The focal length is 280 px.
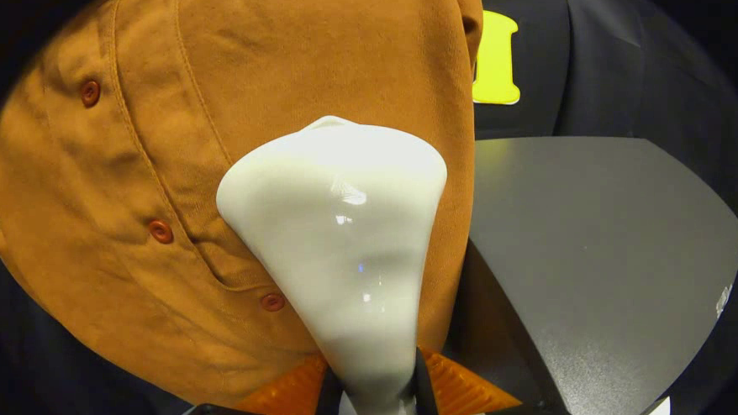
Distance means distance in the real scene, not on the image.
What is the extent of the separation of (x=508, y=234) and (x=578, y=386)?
12.9 centimetres

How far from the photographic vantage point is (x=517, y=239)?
172mm

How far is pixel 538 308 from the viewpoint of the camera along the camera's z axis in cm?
12.8

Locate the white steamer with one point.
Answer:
(338, 242)

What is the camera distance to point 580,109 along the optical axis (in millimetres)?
622

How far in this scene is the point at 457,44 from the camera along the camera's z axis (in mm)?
107

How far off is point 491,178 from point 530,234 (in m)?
0.076

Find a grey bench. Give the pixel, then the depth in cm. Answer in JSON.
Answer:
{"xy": [590, 259], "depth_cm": 14.4}

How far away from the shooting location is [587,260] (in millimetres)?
145

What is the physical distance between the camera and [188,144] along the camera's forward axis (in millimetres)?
100

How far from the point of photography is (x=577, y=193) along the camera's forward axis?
0.637 ft

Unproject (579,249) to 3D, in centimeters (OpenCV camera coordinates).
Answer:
(15.0, 3.0, 15.3)

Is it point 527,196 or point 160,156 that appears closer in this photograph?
point 160,156

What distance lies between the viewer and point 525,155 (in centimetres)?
24.6

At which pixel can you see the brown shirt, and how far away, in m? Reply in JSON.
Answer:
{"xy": [170, 133], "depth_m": 0.094}

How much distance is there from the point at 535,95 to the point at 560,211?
2.180ft

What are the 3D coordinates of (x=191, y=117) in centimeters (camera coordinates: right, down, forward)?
(-7.8, -4.8, 9.7)

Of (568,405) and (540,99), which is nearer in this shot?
(568,405)

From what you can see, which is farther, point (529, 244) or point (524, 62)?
point (524, 62)

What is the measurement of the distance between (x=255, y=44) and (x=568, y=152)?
0.302 meters
